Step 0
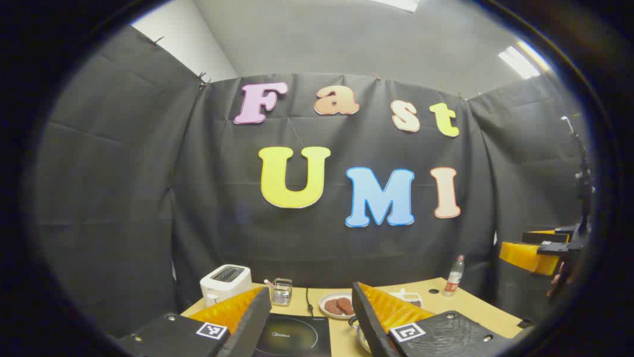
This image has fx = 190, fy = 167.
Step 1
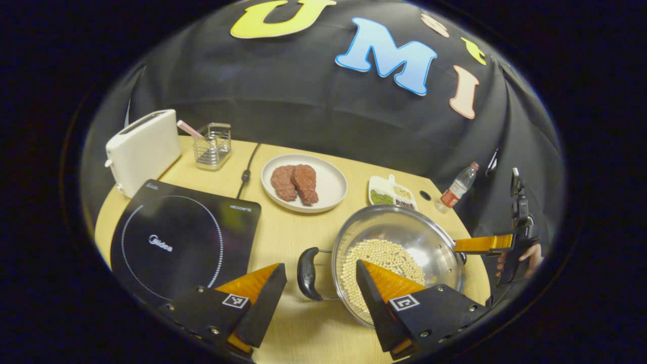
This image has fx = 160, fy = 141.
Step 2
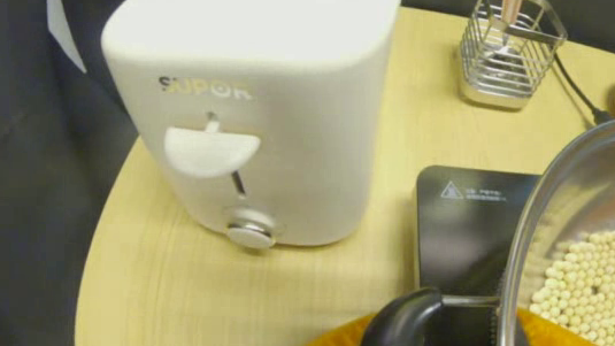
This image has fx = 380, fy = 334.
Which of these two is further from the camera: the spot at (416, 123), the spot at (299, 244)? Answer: spot at (416, 123)
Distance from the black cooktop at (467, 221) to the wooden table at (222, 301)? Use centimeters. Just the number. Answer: 17.2
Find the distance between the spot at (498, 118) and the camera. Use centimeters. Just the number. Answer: 31.7
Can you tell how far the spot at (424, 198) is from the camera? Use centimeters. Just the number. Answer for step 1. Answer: 54.2
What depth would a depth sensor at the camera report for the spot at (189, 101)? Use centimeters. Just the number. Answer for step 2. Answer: 14.3
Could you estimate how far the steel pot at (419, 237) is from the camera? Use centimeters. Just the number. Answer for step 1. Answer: 30.1
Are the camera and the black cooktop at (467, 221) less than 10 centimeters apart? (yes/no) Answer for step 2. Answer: No
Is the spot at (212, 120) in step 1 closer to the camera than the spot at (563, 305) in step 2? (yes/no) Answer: No
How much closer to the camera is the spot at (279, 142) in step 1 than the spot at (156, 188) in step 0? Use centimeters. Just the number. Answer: 16.3
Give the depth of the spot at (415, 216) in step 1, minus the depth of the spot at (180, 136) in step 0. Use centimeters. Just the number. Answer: -64.0
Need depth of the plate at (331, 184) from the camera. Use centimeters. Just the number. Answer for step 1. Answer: 42.9
